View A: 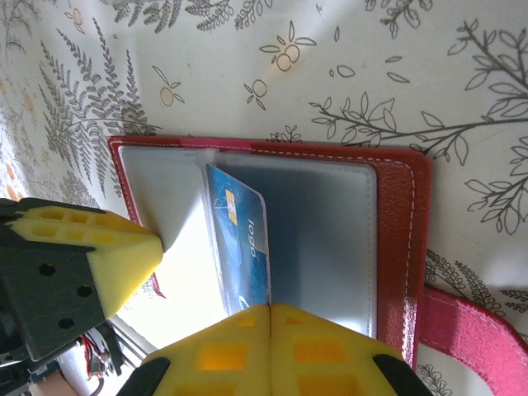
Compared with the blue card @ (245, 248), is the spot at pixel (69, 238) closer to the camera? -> No
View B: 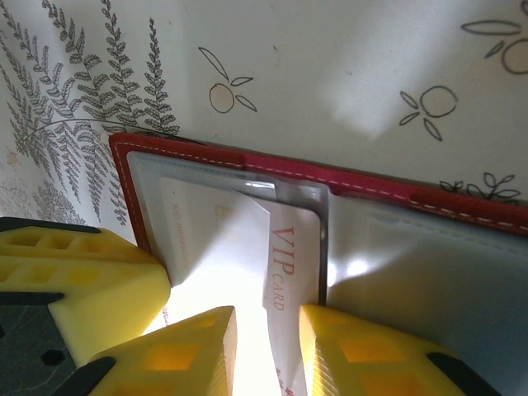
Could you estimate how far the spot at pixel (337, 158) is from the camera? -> Approximately 7.3 centimeters
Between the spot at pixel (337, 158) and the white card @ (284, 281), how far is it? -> Approximately 3.9 centimeters
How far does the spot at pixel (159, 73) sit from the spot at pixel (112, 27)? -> Approximately 2.3 centimeters
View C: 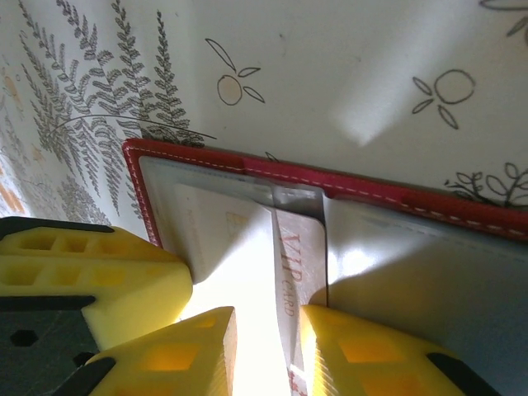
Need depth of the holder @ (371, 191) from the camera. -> Approximately 6.8 centimeters
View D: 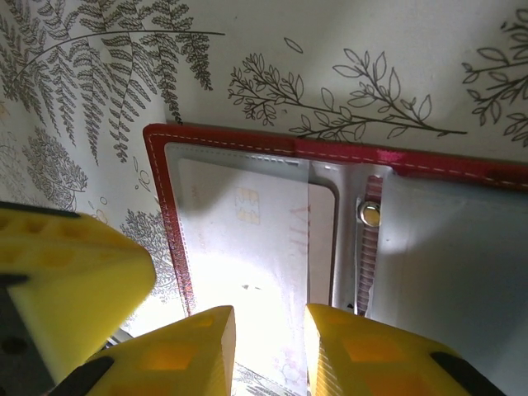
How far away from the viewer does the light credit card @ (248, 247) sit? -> Approximately 10.8 centimeters
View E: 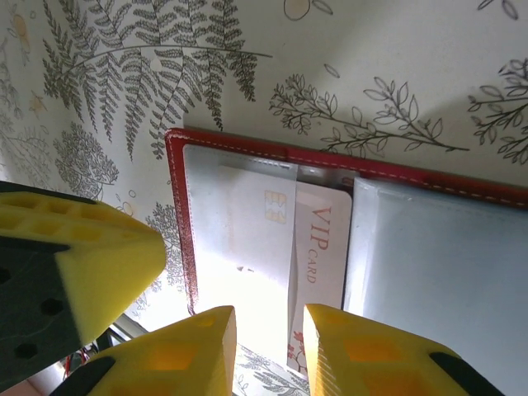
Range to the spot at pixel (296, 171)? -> Approximately 10.8 centimeters
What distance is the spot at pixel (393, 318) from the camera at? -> Approximately 10.1 centimeters
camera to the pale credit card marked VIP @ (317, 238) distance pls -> Approximately 11.0 centimeters
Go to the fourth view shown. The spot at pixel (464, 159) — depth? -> Approximately 6.6 centimeters
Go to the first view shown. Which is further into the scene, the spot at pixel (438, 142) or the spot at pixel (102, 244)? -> The spot at pixel (102, 244)
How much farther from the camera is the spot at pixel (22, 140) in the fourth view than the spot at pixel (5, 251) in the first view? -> 7.1 centimeters
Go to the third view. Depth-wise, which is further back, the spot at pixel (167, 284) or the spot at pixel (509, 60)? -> The spot at pixel (167, 284)
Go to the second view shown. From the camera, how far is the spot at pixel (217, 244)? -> Approximately 10.2 centimeters
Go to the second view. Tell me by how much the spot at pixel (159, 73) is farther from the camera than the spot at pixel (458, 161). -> Approximately 3.7 centimeters
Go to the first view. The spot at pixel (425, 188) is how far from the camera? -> Approximately 8.2 centimeters
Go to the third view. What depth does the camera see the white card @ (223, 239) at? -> Approximately 10.3 centimeters
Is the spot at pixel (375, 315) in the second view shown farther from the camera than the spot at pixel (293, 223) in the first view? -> No
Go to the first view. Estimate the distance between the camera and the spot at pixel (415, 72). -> Approximately 7.6 centimeters
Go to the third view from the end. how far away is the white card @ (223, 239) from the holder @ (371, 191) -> Approximately 5.2 centimeters
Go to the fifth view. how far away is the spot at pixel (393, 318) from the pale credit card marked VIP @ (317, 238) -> Approximately 3.4 centimeters
